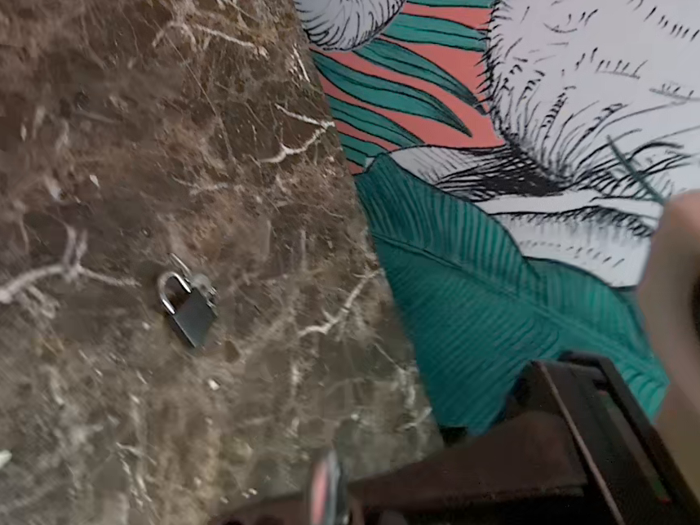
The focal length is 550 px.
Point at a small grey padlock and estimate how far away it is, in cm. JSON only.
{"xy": [188, 305], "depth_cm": 38.5}
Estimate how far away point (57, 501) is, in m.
0.29
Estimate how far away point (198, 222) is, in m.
0.43
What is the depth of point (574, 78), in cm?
60.2
